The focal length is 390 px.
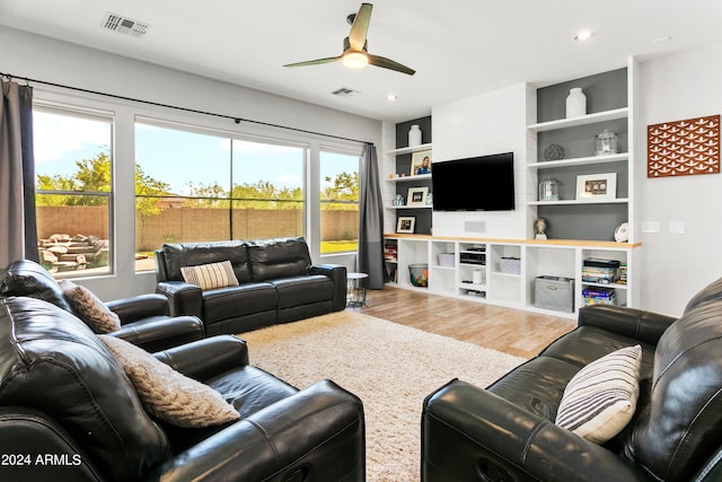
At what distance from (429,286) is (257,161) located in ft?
10.3

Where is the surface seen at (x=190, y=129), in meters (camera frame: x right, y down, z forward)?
(-2.07, -1.35, 4.67)

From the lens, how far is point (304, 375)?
9.26 ft

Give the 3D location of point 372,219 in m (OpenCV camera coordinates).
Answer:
(0.20, -0.36, 6.41)

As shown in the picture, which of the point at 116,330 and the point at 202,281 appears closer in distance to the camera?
the point at 116,330

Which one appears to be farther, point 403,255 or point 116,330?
point 403,255

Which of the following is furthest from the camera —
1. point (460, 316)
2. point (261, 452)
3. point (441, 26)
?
point (460, 316)

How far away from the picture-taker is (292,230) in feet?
19.0

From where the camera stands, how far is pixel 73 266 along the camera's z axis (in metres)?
3.96

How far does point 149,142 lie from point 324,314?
9.19ft

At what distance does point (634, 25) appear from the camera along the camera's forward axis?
11.3 ft

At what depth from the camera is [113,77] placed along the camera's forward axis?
13.1ft

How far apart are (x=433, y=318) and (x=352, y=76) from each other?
3032 millimetres

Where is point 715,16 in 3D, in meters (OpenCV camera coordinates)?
(3.03, -1.92, 3.29)

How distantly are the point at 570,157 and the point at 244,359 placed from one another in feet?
15.4

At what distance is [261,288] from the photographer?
3977mm

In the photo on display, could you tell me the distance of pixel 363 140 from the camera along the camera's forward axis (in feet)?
21.2

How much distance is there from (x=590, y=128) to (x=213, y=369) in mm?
4965

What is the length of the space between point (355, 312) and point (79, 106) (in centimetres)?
361

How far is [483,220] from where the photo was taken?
215 inches

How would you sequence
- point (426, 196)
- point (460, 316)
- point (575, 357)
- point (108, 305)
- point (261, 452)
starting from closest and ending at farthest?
1. point (261, 452)
2. point (575, 357)
3. point (108, 305)
4. point (460, 316)
5. point (426, 196)

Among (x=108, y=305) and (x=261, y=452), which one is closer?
(x=261, y=452)

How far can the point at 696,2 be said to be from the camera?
3.05 m
